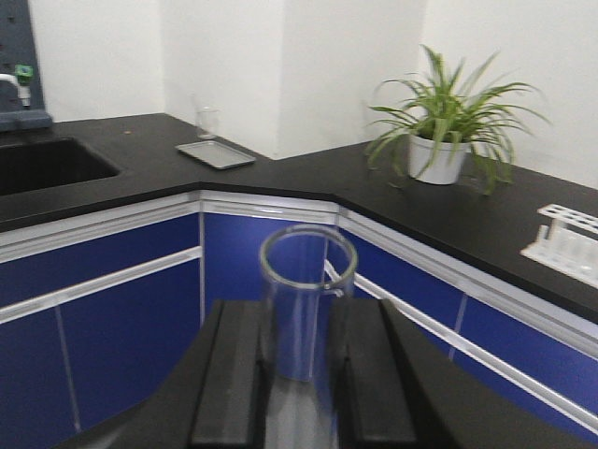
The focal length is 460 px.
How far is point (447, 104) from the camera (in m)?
1.290
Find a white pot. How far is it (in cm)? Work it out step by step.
Pixel: (443, 172)
Opposite edges: (410, 157), (460, 165)
Size in the image = sqrt((460 - 410)^2 + (165 - 157)^2) = 51 px
True size: about 14.1 cm
Distance from the camera = focal length * true size / size in the image = 460 * 14.1 / 51 = 127.2 cm
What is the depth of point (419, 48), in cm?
171.7
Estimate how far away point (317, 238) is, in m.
0.101
